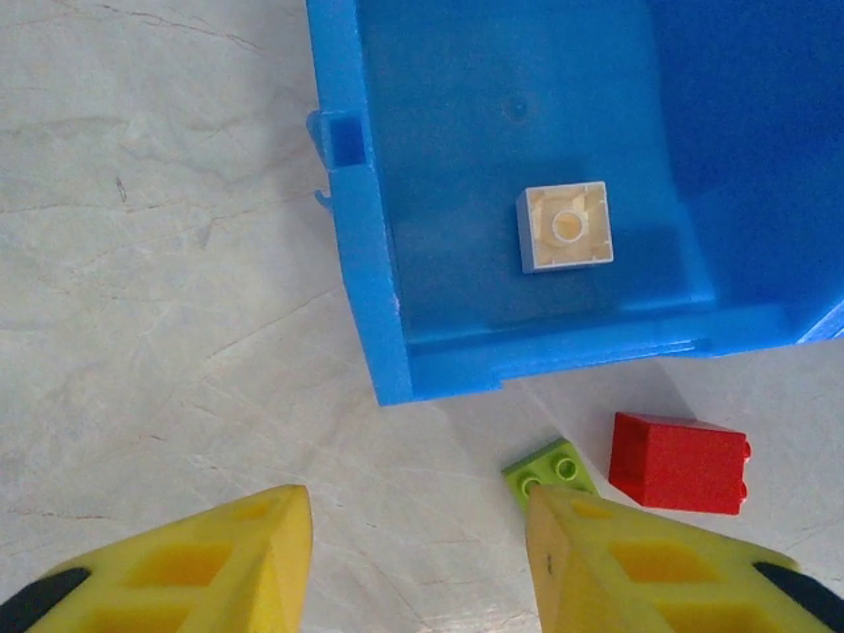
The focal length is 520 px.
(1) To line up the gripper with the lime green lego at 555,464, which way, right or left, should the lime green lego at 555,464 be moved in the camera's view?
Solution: left
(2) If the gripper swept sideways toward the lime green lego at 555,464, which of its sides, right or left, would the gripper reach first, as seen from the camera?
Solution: left
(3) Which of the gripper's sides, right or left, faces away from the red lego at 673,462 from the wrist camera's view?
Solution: left
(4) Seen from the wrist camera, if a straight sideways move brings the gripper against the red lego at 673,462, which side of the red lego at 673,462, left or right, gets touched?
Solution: left
